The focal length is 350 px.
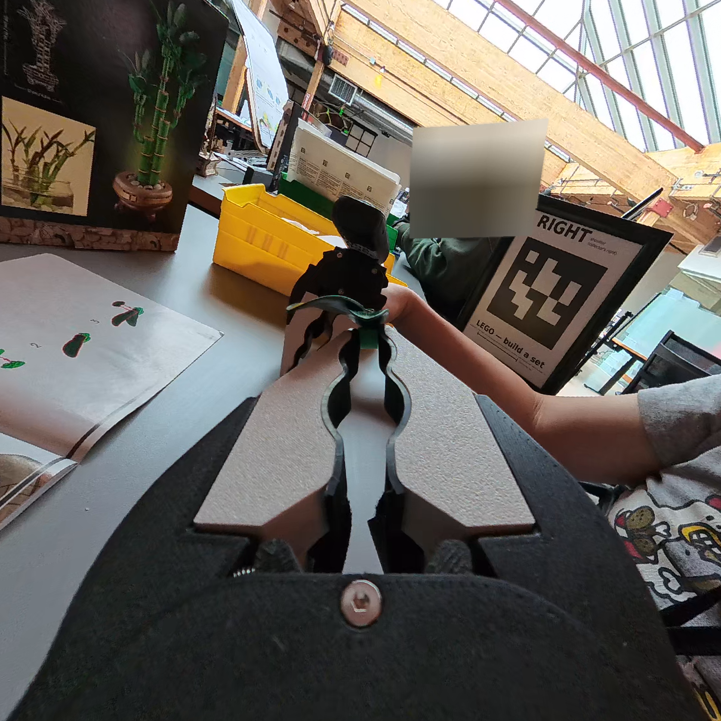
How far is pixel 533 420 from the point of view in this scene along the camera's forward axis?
411mm

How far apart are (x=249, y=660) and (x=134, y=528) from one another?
35 millimetres

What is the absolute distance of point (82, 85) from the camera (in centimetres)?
30.8

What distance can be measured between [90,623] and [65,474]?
0.182 metres

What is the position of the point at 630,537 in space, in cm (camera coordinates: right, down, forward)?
(24.2, 15.7, 29.8)

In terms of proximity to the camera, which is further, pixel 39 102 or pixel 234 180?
pixel 234 180

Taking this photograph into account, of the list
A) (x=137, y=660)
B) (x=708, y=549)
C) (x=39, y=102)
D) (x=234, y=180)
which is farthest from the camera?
(x=234, y=180)

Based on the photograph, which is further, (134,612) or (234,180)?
(234,180)

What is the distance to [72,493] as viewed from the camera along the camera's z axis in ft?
0.607

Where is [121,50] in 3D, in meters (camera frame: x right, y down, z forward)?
(-0.208, -0.273, 0.314)

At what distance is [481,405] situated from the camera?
91mm

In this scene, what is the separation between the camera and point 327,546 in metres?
0.217

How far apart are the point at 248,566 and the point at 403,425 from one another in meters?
0.044

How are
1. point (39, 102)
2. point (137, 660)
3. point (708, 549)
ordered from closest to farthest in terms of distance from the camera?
point (137, 660)
point (708, 549)
point (39, 102)

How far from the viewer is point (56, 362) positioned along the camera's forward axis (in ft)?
0.801

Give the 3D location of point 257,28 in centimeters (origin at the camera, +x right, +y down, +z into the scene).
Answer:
(-34.0, -113.0, 119.5)

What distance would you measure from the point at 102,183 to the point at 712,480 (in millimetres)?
627

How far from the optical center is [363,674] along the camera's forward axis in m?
0.043

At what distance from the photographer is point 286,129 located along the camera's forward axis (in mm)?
1055

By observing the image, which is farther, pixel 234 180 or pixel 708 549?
pixel 234 180

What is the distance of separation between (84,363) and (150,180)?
25.2 centimetres

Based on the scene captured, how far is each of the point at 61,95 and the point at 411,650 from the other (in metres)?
0.445

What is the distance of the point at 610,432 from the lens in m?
0.357
